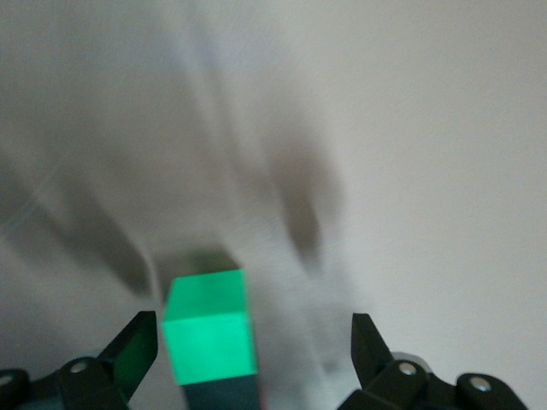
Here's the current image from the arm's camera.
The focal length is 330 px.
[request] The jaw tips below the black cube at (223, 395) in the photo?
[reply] No.
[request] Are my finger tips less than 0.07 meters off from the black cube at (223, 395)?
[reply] yes
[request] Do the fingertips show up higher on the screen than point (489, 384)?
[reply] Yes.
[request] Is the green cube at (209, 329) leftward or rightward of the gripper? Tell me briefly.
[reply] Relative to my fingers, the green cube at (209, 329) is on my left.
